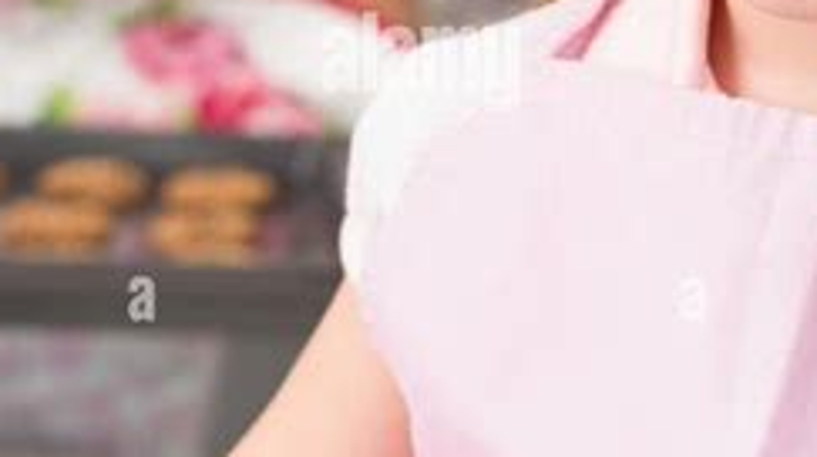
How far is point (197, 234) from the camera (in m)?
1.37
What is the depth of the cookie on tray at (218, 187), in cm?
141.4
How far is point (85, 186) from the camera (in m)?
1.43
